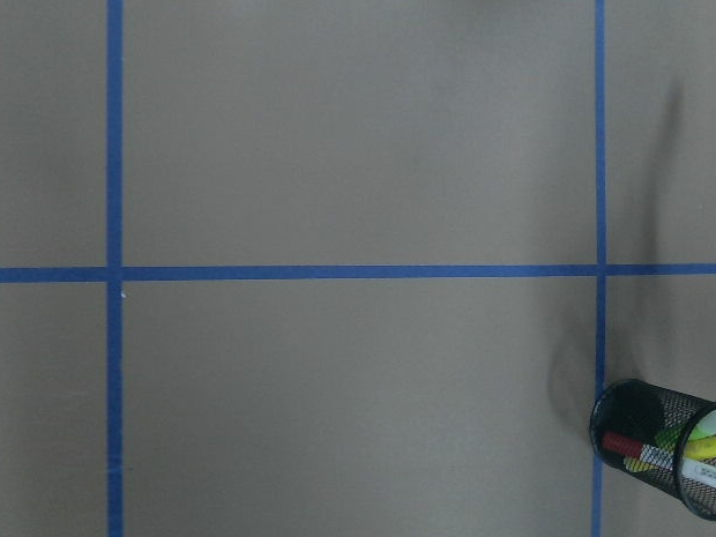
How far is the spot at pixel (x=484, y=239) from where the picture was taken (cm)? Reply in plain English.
From the viewpoint of this photo, the spot at pixel (x=484, y=239) is 44.8 cm away.
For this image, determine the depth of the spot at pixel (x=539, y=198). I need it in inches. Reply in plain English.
The spot at pixel (x=539, y=198) sits 18.2 in from the camera.
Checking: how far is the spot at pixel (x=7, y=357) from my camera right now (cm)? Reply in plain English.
In camera coordinates, the spot at pixel (x=7, y=357) has a depth of 35.6 cm.
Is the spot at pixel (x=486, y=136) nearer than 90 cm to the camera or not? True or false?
True
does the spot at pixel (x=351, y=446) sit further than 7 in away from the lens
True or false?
True
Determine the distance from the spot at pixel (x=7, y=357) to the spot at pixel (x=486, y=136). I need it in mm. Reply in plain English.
The distance of the spot at pixel (x=7, y=357) from the spot at pixel (x=486, y=136) is about 392 mm.
